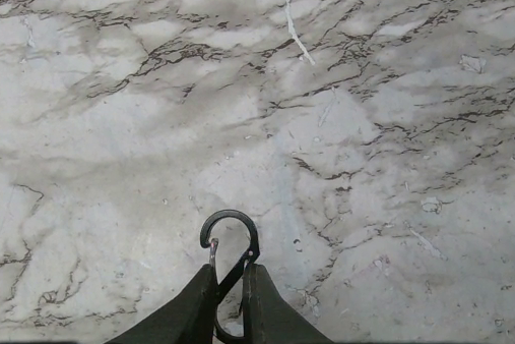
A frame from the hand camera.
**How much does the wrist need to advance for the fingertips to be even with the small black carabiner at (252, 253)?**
about 20 millimetres

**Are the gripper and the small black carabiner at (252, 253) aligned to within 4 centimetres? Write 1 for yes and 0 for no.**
1

